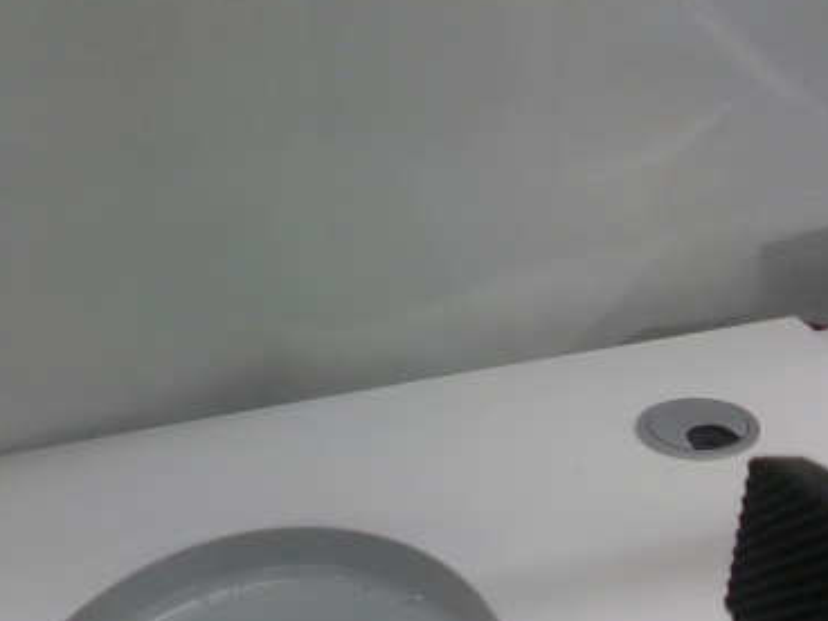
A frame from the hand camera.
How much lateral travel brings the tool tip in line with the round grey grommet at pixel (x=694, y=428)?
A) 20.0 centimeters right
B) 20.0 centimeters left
A)
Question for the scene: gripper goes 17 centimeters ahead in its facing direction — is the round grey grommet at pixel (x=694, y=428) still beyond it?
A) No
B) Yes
B)
